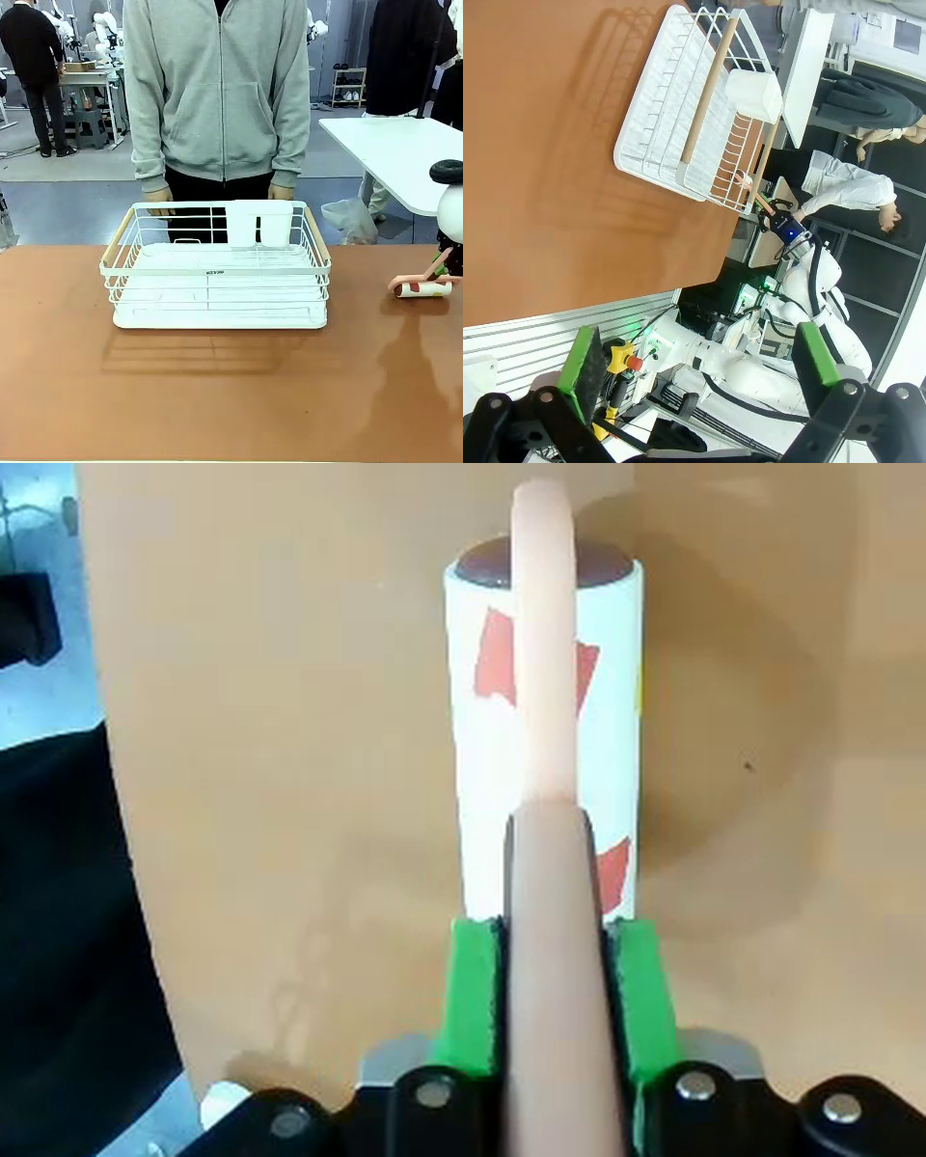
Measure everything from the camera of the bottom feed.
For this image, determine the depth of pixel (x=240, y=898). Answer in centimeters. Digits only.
37.3
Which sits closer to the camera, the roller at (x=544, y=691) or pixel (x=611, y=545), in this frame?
roller at (x=544, y=691)
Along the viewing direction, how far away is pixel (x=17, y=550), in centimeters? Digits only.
197.5
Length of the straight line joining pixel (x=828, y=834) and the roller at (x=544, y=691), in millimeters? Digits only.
103
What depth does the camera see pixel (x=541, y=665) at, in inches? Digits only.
6.2
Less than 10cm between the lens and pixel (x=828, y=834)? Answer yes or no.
no
